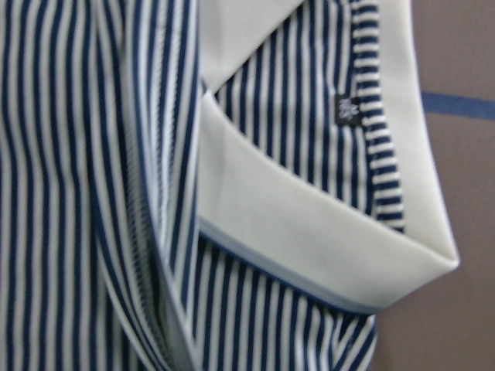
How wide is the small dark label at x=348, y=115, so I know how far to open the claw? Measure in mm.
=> roughly 11mm
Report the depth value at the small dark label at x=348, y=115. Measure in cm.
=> Maybe 15.9cm.
